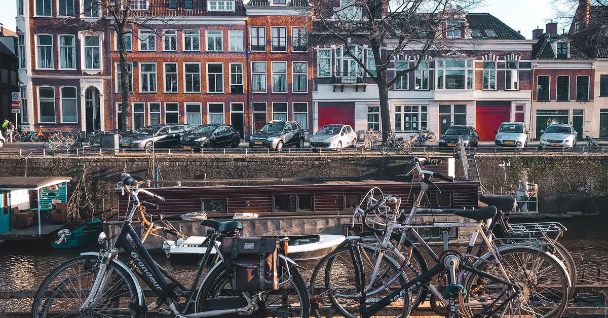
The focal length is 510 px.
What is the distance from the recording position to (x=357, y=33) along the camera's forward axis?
30719 mm

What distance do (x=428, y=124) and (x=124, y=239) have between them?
33.1 m

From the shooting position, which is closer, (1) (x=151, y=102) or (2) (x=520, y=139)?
(2) (x=520, y=139)

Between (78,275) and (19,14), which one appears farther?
(19,14)

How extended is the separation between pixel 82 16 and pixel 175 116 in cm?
891

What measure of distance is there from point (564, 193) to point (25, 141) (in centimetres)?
3053

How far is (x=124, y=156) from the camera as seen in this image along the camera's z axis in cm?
2183

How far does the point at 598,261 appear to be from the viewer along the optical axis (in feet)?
53.6

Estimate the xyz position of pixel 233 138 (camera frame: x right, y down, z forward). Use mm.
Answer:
(-3600, -1058, 25812)

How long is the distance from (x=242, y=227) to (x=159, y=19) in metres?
32.0

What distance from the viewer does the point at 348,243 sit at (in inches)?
181

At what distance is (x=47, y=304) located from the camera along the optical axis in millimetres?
4410

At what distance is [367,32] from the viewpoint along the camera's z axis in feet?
87.3

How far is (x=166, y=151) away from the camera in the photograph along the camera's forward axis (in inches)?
925

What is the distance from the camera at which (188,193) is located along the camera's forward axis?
57.7ft

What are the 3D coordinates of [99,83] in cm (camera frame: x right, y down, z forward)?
(-1395, -510, 3450)

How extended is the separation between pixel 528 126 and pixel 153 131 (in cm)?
2593

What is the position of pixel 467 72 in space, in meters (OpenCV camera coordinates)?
(11.51, -6.09, 35.59)

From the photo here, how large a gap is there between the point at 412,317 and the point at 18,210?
62.4 feet

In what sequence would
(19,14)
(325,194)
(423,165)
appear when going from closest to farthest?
(423,165)
(325,194)
(19,14)

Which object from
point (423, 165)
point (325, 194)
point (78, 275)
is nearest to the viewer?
point (78, 275)

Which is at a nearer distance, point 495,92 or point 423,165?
point 423,165

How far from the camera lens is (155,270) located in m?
4.50
